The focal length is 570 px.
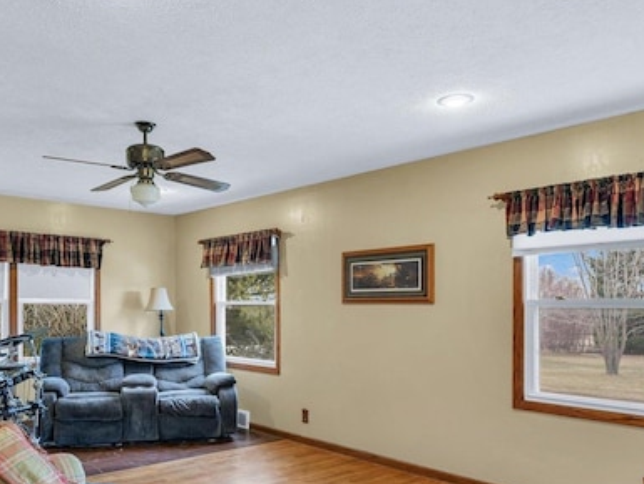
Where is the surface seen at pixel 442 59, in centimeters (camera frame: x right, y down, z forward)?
(55, -84, 279)

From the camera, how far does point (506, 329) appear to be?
4083 mm

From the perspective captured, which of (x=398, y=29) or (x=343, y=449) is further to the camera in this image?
(x=343, y=449)

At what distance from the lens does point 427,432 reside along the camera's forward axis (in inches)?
174

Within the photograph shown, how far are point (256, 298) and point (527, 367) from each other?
297 centimetres

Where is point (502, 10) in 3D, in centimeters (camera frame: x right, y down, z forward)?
(69, -89, 238)

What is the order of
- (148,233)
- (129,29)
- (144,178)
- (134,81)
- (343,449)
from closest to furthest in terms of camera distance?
(129,29) < (134,81) < (144,178) < (343,449) < (148,233)

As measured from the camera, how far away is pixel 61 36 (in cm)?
238

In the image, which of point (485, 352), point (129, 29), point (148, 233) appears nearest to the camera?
point (129, 29)

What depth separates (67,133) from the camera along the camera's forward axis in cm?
365

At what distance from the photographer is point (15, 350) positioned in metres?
5.03

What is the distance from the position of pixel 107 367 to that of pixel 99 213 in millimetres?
1787

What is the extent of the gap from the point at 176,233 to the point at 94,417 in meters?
2.70

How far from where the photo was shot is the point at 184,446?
5114 mm

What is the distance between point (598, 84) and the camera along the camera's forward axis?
3171 mm

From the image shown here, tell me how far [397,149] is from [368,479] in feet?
8.13

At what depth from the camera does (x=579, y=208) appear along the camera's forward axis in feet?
12.2

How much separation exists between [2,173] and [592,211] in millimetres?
4485

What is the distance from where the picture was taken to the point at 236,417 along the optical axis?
218 inches

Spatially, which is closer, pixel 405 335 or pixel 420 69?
pixel 420 69

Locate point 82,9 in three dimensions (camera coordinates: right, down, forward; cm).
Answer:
(-92, -89, 218)

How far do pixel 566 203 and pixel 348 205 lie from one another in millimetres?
1904

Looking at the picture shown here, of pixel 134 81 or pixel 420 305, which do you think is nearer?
pixel 134 81
